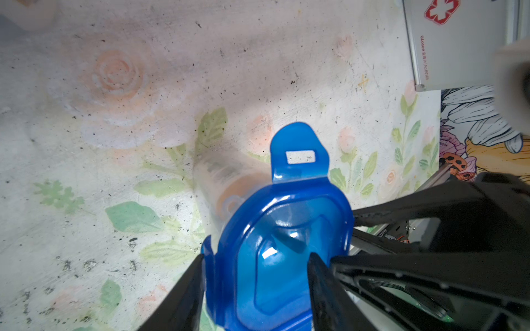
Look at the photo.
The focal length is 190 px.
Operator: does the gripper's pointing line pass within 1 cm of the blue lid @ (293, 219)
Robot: no
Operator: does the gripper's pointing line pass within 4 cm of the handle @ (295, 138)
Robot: no
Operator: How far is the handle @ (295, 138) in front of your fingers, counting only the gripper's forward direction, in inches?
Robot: The handle @ (295, 138) is 1.0 in ahead.
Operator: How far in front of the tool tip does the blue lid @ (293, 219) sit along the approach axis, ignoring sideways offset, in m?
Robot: Around 0.012 m to go.
